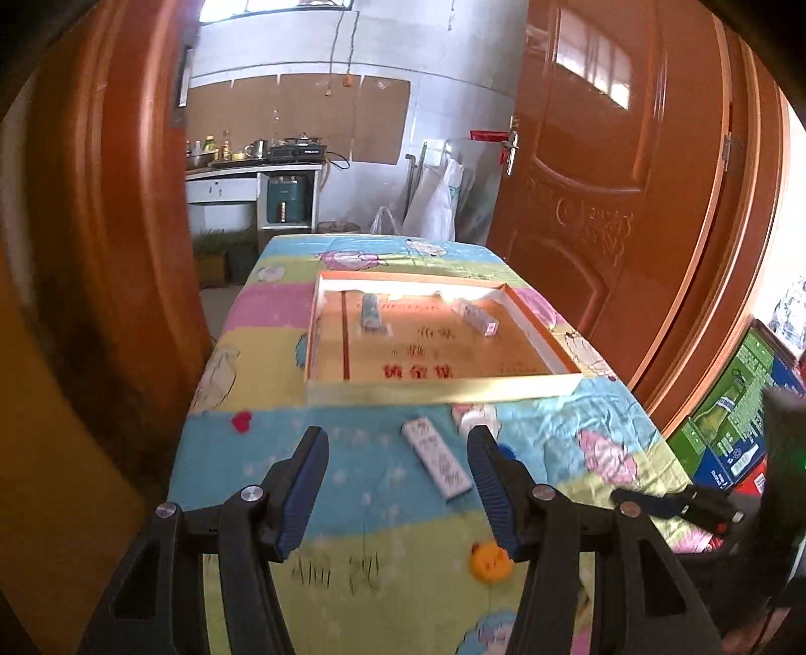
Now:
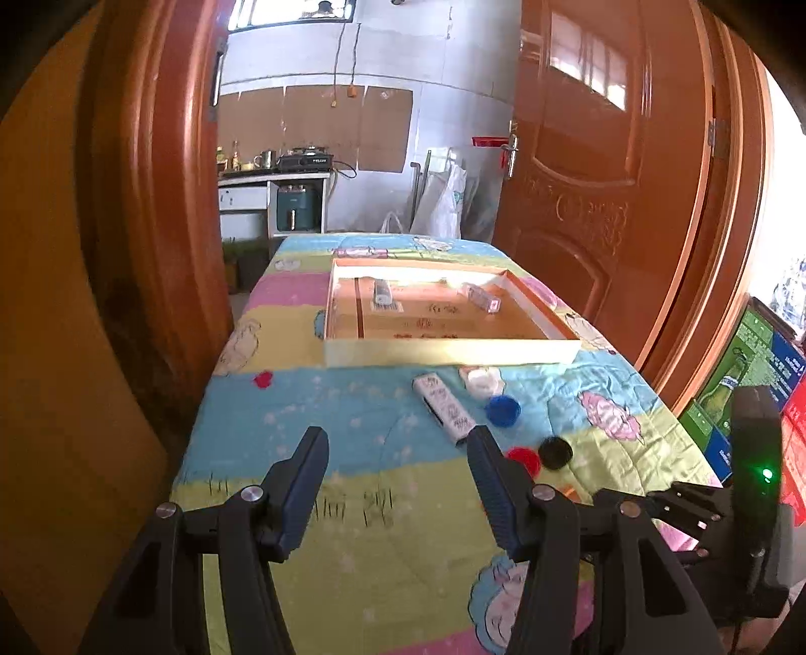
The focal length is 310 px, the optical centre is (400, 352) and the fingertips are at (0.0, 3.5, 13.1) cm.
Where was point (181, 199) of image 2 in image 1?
[138, 215]
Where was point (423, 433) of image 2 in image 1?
[412, 489]
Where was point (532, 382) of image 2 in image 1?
[529, 422]
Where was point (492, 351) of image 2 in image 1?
[489, 388]
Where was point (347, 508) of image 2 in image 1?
[332, 574]
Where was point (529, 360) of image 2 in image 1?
[526, 395]
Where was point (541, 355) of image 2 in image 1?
[540, 390]
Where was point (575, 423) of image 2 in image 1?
[571, 469]
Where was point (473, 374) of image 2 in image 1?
[466, 416]
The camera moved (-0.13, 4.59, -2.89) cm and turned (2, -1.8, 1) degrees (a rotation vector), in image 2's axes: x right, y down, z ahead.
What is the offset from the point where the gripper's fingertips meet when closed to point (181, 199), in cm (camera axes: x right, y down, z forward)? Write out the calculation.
Match in image 1: (138, 215)
Lens distortion: too large to triangulate
Estimated depth ≈ 19.3 cm
Right of the camera ≈ -18.9 cm
Down from the camera ≈ -13.2 cm
From the fingertips = (right, down, depth) - fingertips = (-18.9, -13.2, 19.3) - (0.0, 3.5, 13.1) = (-18.9, -16.7, 6.2) cm
Between the fingers? no
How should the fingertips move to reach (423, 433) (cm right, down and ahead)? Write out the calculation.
Match in image 1: (412, 489)
Lens distortion: too large to triangulate
Estimated depth ≈ 24.7 cm
Right of the camera ≈ 1.9 cm
Down from the camera ≈ 6.6 cm
From the fingertips = (right, down, depth) - fingertips = (1.9, 6.6, 24.7) - (0.0, 3.5, 13.1) = (1.9, 3.1, 11.6) cm
Between the fingers? no
